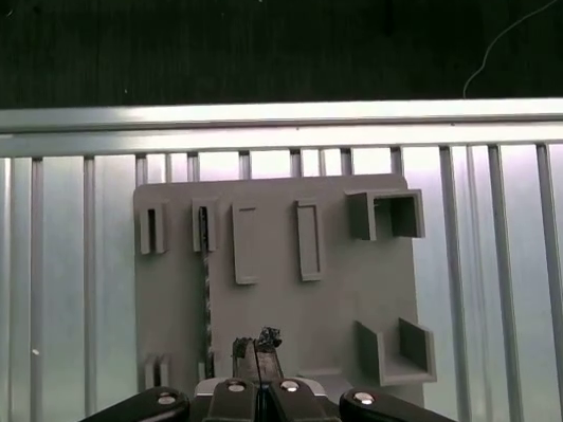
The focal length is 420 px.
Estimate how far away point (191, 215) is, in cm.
31.2
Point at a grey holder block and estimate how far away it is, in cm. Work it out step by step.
Pixel: (403, 363)
Opposite edges: (357, 355), (433, 349)
Size in pixels = √((433 - 357)² + (355 - 349)²) = 76 px
True size ≈ 5.2 cm
Depth = focal length · true size / size in pixels = 420 · 5.2 / 76 = 28.7 cm
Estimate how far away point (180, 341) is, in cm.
30.5
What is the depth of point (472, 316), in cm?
32.0
